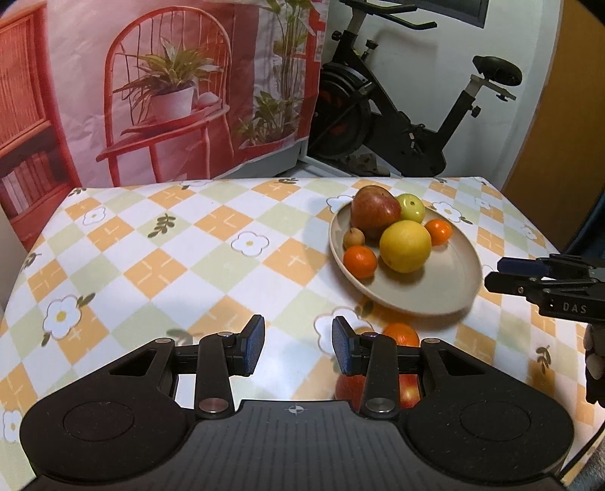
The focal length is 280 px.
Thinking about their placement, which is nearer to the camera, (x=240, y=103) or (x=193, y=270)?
(x=193, y=270)

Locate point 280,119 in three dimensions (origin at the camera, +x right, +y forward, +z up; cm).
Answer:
(-6.6, 106.0, 55.6)

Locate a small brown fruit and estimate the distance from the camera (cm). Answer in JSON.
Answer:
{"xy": [353, 237], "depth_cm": 31.3}

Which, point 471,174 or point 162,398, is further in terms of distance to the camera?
point 471,174

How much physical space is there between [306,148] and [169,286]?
48.55 inches

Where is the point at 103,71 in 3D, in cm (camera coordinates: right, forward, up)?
(-44.2, 42.7, 42.0)

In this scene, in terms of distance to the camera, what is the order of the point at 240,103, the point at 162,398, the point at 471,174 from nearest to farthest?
the point at 162,398, the point at 240,103, the point at 471,174

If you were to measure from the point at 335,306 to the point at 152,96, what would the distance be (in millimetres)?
692

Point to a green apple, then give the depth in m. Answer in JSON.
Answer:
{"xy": [411, 208], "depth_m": 0.343}

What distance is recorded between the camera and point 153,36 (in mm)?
468

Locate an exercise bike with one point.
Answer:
[397, 125]

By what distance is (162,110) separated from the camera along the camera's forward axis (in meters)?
0.629

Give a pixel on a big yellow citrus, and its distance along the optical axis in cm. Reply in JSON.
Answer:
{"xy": [404, 246], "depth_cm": 27.6}

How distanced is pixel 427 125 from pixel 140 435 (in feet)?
5.115

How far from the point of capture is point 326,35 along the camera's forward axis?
3.369ft

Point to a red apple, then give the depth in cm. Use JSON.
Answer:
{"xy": [374, 211], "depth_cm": 30.9}

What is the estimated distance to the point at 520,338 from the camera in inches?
9.98

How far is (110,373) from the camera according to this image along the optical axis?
68 millimetres

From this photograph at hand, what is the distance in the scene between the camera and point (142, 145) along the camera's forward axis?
645 mm

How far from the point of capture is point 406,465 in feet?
0.132

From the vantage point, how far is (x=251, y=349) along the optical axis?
0.369ft

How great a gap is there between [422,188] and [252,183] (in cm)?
30.4

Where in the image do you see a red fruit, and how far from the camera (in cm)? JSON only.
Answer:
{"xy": [407, 393], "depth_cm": 16.0}
